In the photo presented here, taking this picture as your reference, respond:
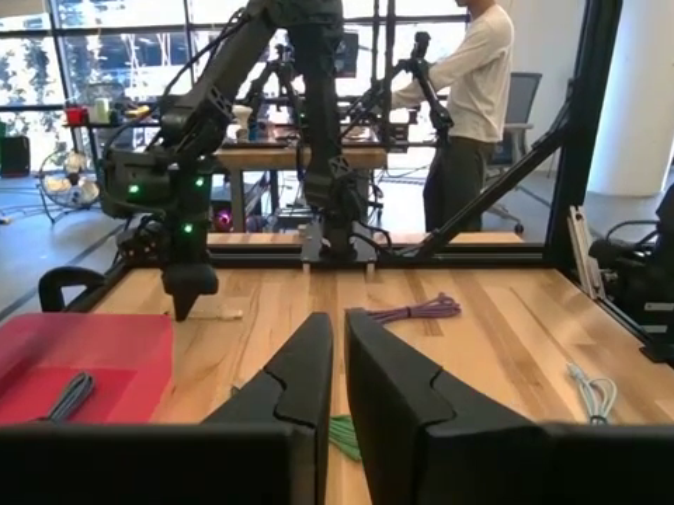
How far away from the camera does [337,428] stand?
420 millimetres

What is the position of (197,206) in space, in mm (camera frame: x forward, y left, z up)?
(550, 173, 56)

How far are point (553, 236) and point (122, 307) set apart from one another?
0.680 metres

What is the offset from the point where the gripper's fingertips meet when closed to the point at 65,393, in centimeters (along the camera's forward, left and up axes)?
(32.4, 27.5, -12.3)

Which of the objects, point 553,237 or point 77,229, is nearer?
point 553,237

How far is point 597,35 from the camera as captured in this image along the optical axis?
0.651m

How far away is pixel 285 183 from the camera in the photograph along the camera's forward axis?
9.369 ft

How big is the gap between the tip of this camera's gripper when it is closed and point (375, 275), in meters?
0.643

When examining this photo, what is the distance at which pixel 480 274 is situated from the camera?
75.9 centimetres

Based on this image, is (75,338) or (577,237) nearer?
(75,338)

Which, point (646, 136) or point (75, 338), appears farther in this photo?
point (646, 136)

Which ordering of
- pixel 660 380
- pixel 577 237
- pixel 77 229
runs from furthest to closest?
1. pixel 77 229
2. pixel 577 237
3. pixel 660 380

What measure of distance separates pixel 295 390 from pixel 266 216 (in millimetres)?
2691

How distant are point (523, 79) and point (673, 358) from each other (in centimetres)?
290.9

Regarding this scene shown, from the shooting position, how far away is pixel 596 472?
3.8 centimetres

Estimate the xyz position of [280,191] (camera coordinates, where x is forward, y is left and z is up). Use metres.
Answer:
(2.873, 0.366, 0.386)

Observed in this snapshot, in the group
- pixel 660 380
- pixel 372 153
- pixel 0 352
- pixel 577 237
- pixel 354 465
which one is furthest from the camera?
pixel 372 153

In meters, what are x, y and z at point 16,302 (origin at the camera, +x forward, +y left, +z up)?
(2.478, 1.868, -0.290)

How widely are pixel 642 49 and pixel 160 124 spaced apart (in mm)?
4299

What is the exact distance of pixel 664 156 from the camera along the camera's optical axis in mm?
3895

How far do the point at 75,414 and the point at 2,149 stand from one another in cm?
496.0

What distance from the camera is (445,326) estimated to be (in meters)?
0.602

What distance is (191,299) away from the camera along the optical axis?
0.585 meters

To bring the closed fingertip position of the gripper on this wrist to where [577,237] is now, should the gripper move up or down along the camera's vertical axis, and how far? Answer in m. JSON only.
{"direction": "up", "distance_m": 0.043}

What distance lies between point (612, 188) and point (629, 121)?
1.793 ft

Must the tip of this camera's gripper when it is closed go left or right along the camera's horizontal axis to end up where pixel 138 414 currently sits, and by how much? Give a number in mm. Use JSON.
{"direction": "left", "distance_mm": 179}

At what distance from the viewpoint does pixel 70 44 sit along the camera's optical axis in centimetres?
406.8
